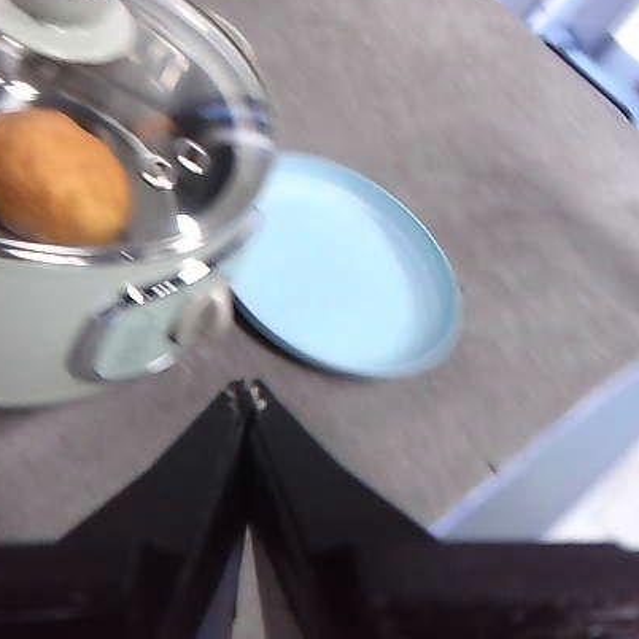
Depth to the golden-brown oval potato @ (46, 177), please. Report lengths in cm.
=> approx. 34.3 cm
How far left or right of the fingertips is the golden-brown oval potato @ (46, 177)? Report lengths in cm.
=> 9.4 cm left
